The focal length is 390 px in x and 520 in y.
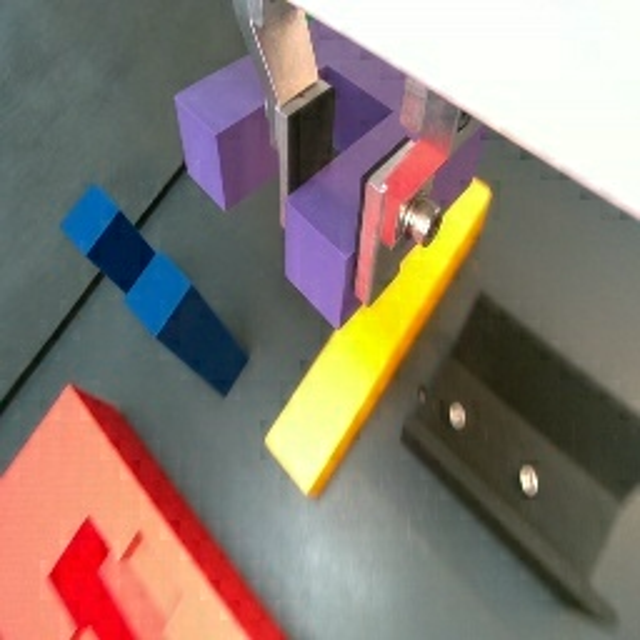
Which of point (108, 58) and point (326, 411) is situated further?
point (108, 58)

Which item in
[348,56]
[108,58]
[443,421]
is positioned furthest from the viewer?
[108,58]

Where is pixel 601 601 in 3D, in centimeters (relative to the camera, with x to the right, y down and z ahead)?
(13.9, 10.1, 18.7)

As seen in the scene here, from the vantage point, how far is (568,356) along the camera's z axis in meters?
0.27

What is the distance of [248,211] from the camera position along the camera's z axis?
35.1cm

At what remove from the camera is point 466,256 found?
302 millimetres

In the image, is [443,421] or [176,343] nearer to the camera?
[176,343]

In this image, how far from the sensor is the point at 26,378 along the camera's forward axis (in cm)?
34.0

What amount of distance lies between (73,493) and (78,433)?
0.03 metres

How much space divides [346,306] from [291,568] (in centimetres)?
17.1

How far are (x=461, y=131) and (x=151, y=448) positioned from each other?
0.28 metres

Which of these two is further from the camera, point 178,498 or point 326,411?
point 178,498

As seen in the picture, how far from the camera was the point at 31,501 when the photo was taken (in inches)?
9.73

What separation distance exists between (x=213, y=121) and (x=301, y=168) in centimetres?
4.9

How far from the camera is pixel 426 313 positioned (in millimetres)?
279

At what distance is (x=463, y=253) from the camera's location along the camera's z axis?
286mm

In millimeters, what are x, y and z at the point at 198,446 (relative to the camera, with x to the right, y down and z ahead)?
(-86, 70, 296)

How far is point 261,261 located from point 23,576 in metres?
0.23

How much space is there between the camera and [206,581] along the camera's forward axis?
8.50 inches

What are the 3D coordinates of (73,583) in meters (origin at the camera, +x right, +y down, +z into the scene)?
(-0.151, 0.124, 0.245)

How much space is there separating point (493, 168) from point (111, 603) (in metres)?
0.38

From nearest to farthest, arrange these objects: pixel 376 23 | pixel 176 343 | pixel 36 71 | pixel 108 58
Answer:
pixel 376 23, pixel 176 343, pixel 36 71, pixel 108 58

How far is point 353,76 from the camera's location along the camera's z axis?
0.19 m
